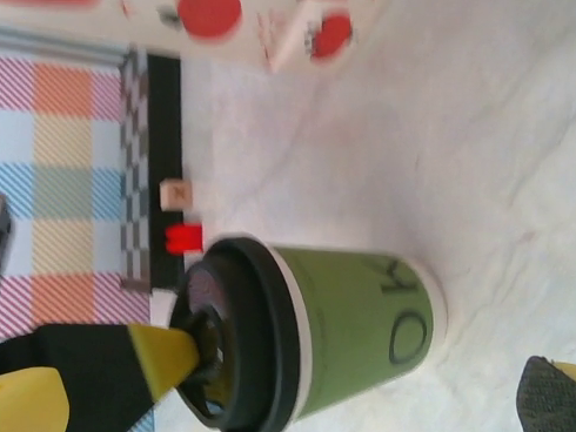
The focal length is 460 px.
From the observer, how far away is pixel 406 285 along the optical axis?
0.23m

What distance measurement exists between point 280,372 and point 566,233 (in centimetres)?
12.9

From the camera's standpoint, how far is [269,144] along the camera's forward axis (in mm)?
401

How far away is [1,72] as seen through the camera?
724mm

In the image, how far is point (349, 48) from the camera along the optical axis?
300 millimetres

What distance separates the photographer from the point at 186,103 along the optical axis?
58.8 centimetres

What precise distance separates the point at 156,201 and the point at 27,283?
0.28 metres

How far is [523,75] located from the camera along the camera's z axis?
20.4 centimetres

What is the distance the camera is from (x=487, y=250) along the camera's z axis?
0.22 m

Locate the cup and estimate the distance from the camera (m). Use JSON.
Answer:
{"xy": [340, 326], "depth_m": 0.188}

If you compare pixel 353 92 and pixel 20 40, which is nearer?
pixel 353 92

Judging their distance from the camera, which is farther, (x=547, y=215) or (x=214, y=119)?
(x=214, y=119)

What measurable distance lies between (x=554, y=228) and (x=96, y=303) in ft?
2.29

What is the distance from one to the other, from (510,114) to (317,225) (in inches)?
6.31

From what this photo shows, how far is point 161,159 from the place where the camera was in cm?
58.4

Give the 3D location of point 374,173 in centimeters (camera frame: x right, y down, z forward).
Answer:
(5.4, -2.7, 28.7)

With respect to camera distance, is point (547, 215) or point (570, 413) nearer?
point (570, 413)

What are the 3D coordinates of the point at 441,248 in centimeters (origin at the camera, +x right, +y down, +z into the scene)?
(8.0, 1.7, 24.2)
